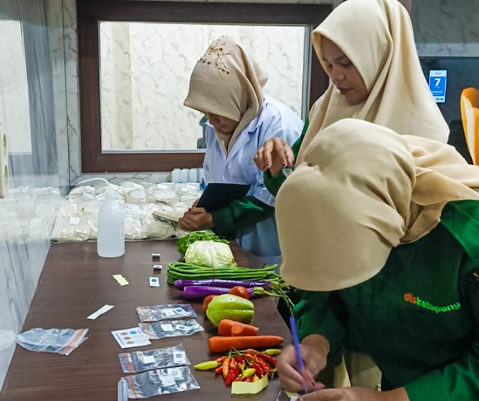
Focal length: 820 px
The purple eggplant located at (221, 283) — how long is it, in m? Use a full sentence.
Tip to tip, the purple eggplant located at (221, 283) measures about 0.231 meters.
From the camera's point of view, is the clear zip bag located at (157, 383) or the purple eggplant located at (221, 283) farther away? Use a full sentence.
Comparing how far the purple eggplant located at (221, 283) and the clear zip bag located at (157, 383) are from the camera, the farther is the purple eggplant.
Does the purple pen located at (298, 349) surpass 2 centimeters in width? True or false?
False
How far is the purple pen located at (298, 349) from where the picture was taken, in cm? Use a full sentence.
The depth of the purple pen located at (298, 349) is 151.8 centimeters.
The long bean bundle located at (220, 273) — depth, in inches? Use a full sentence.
The z-distance from the camera to the long bean bundle located at (220, 273) is 78.2 inches.
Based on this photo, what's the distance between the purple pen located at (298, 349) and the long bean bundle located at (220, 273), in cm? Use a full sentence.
distance from the purple pen located at (298, 349) to the long bean bundle located at (220, 273) is roughly 50.3 centimeters
